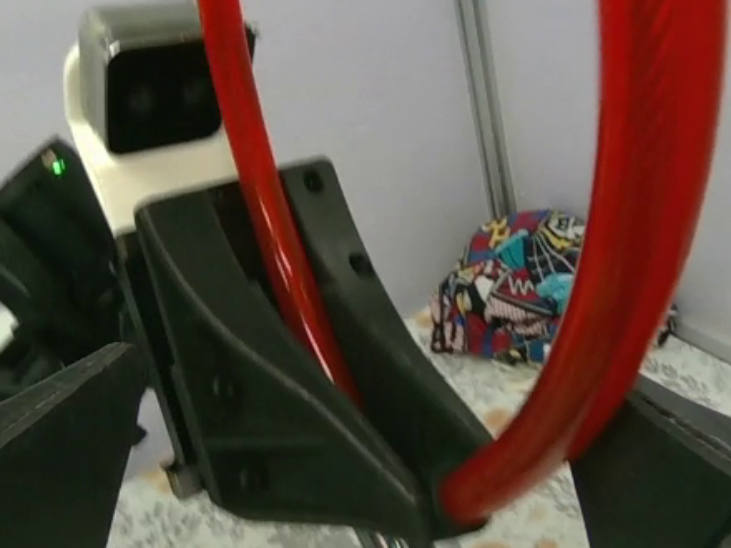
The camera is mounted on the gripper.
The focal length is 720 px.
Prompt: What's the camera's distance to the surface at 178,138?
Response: I'd estimate 23.8cm.

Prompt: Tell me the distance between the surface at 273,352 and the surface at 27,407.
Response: Looks like 9.7cm.

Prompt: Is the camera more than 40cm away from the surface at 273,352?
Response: no

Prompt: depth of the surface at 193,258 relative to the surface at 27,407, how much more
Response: Around 10.4cm deeper.

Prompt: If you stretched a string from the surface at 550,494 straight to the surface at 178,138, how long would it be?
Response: Around 62.1cm, point to point.

